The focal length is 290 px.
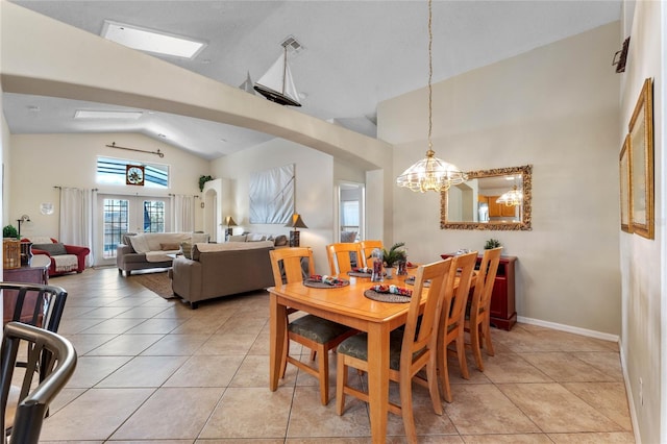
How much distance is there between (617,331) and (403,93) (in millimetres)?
3834

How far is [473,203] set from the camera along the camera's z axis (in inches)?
149

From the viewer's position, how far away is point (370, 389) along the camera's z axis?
1.54 metres

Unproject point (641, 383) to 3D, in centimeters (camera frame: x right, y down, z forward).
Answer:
(161, 84, 153)

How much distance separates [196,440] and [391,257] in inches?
73.8

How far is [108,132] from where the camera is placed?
746 centimetres

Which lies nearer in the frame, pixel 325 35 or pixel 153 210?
pixel 325 35

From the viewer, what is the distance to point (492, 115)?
3.63 meters

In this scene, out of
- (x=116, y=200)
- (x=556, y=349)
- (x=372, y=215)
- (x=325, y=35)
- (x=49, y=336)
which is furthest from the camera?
(x=116, y=200)

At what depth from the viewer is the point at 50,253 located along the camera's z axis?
235 inches

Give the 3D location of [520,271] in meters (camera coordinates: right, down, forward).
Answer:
(2.20, 0.58, 3.45)

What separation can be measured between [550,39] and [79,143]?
370 inches

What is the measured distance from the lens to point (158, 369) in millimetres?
2363

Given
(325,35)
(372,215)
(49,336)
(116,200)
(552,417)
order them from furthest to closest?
(116,200) > (372,215) > (325,35) > (552,417) > (49,336)

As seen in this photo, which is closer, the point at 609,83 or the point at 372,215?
the point at 609,83

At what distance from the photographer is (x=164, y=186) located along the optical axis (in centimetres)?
854

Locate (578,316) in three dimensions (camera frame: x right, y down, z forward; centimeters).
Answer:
(259, 99, 309)

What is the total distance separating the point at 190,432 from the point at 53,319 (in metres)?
1.02

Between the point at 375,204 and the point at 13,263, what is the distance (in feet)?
14.0

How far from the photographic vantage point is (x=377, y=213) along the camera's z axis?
4.61m

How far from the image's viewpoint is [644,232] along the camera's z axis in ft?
4.66

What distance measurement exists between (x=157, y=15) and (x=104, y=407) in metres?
3.43

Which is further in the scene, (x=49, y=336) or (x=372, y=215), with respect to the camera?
(x=372, y=215)
